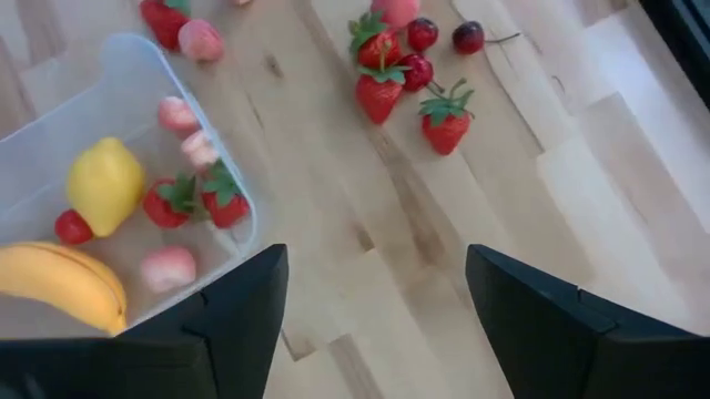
### Sweeping right in the camera image, does the gripper travel toward or away from the banana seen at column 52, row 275?
Away from

### To slide the banana horizontally in the image until it touches the strawberry seen at column 447, row 120, which way does the banana move, right or left?
Right

